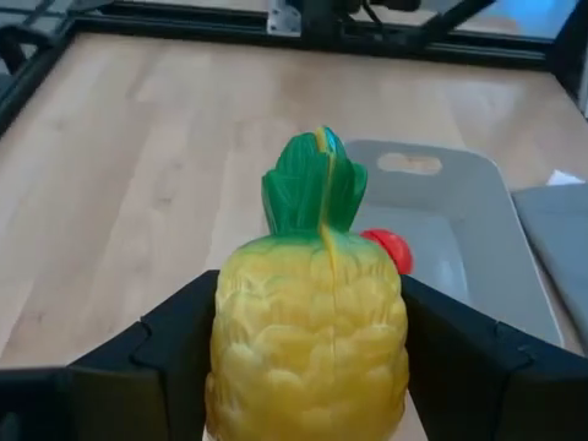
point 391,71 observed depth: 58.4 cm.
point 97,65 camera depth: 52.4 cm.
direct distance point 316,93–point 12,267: 40.0 cm.
